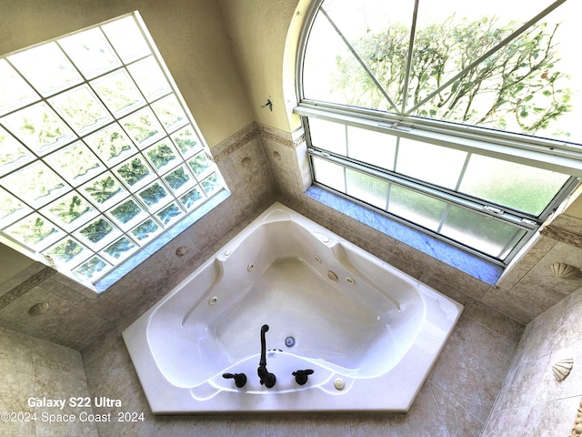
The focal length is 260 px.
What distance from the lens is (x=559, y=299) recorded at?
1.36 m

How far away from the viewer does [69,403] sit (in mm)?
1568

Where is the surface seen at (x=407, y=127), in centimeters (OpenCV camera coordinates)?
(66, -51, 146)

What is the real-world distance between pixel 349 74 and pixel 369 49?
18 centimetres

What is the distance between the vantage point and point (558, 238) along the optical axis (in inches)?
46.9

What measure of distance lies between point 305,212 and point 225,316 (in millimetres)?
1240

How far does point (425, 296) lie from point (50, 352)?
254 cm

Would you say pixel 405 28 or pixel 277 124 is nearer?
pixel 405 28

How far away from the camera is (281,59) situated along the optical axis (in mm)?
1585

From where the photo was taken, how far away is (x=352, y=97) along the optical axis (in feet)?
5.33

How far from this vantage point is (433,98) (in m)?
1.32

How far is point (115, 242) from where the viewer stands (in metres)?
1.97

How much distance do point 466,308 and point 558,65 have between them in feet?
4.58

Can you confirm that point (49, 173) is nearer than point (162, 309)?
Yes

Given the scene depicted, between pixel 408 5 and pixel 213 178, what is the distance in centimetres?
179

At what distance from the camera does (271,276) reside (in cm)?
267

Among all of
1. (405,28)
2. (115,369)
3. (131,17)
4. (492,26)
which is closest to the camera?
(492,26)

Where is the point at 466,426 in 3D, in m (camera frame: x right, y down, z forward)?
(0.91, 1.08, 1.35)

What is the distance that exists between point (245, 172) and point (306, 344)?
161 cm

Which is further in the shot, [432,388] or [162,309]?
[162,309]

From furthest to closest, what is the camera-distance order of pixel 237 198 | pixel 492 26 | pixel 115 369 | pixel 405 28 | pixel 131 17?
pixel 237 198 → pixel 115 369 → pixel 131 17 → pixel 405 28 → pixel 492 26

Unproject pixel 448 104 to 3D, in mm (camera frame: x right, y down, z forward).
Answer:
(779, -563, 1285)

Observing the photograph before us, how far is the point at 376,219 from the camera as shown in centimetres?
209
